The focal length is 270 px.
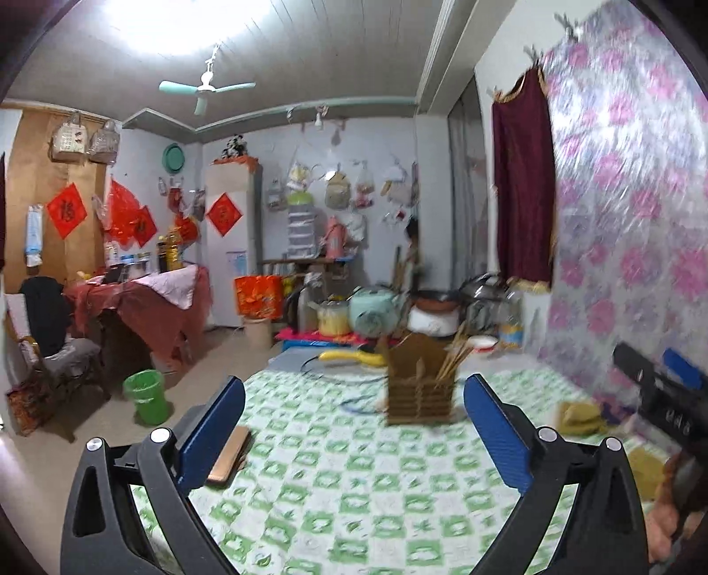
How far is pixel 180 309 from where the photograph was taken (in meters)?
1.587

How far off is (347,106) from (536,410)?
2.646 m

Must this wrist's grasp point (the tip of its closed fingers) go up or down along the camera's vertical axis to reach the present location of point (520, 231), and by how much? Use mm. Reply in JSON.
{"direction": "up", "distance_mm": 354}

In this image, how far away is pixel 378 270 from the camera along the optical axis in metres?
2.714

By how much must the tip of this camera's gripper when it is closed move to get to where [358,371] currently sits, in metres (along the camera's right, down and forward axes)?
(0.009, 0.191, 0.719)

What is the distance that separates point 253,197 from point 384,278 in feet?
5.134

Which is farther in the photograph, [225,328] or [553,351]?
[225,328]

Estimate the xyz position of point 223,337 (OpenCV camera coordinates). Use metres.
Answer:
(-1.315, 0.367, 2.484)

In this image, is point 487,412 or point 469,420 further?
point 469,420

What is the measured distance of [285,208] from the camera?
260.5 cm

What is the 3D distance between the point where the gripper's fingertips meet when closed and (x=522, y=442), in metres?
0.085

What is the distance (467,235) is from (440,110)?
1.236 metres

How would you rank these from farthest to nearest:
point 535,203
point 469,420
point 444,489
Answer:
point 535,203 → point 469,420 → point 444,489

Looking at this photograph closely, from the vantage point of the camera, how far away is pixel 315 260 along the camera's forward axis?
7.572 feet

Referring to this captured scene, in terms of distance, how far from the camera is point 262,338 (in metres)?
2.139

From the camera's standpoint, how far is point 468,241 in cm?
238.0

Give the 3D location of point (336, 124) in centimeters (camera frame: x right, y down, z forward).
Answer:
(-18.9, -181.9, 238.0)

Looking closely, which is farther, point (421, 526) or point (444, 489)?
point (444, 489)

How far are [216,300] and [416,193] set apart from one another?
232.3cm

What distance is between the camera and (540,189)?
0.768 meters

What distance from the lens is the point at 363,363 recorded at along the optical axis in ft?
3.024

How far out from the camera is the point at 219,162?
224.2 centimetres

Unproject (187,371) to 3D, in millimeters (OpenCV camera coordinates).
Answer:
(-1277, 540, 1746)

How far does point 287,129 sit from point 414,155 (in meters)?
1.366

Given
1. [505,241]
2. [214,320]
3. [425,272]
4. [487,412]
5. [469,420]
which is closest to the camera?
[487,412]

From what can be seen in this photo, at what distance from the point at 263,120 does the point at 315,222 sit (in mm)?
1265

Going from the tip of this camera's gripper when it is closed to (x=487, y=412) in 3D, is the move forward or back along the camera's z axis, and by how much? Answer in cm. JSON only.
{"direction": "back", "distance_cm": 4.4}
